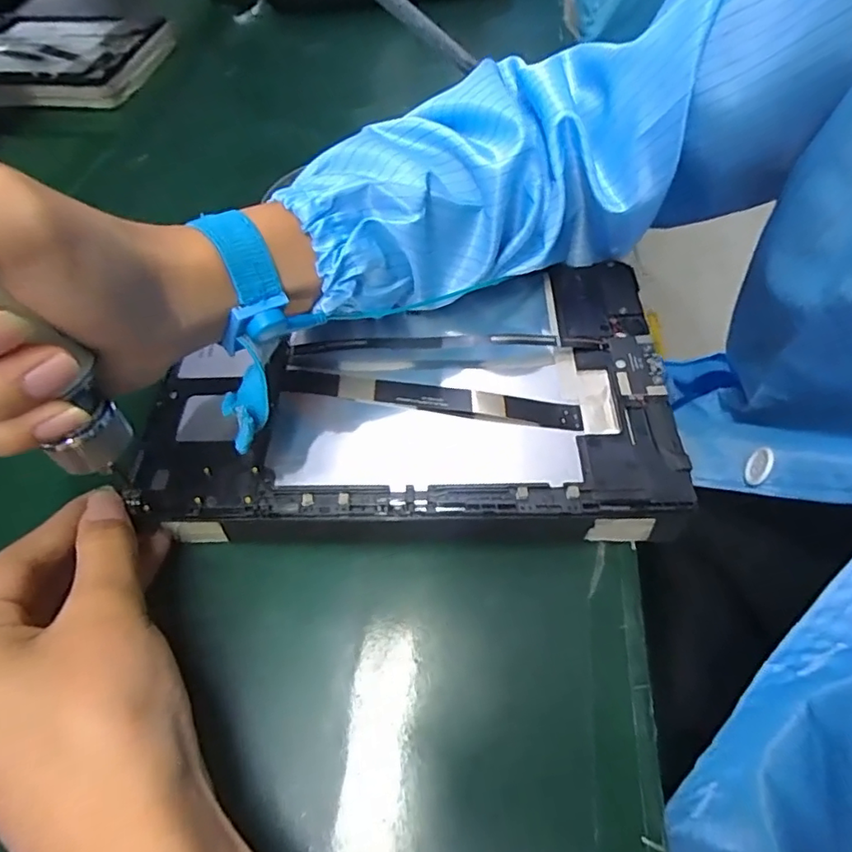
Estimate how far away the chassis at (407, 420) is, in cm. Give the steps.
Opposite edges: (135, 453), (686, 453)
Physical size ≈ 26.6 cm
Size in pixels = 686 − 135 = 551 px
Focal length ≈ 550 px
Distance = focal length × physical size ÷ size in pixels = 550 × 26.6 ÷ 551 = 26.6 cm
